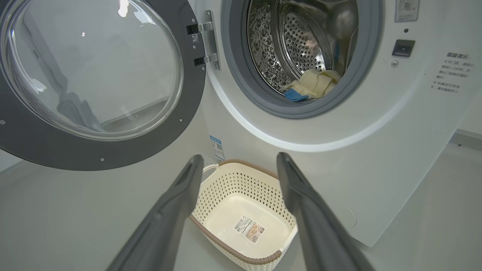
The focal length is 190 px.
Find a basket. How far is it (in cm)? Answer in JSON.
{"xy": [245, 221], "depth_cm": 56.0}
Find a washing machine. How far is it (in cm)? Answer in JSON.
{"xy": [141, 78], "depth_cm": 42.3}
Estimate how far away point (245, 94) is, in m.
0.499
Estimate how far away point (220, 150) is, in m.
0.729
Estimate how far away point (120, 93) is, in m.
0.410
